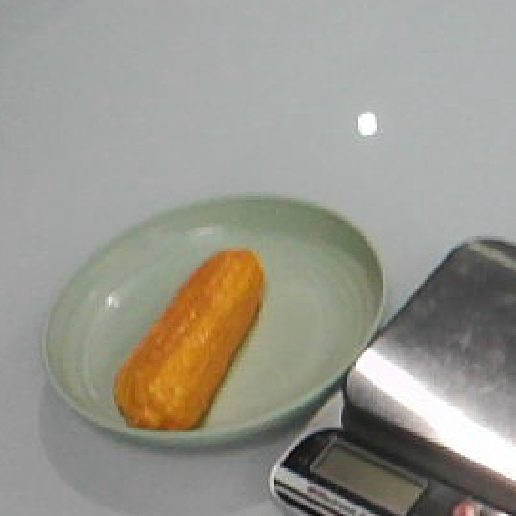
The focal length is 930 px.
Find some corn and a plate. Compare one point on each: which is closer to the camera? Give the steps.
Corn: at (168, 381), depth: about 47.0 cm
Plate: at (320, 311), depth: about 54.7 cm
Depths: 47.0 < 54.7
Closer to the camera: corn
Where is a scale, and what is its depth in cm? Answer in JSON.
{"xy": [480, 438], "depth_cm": 42.6}
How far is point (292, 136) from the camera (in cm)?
70.6
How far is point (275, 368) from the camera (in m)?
0.52
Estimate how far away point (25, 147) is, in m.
0.74
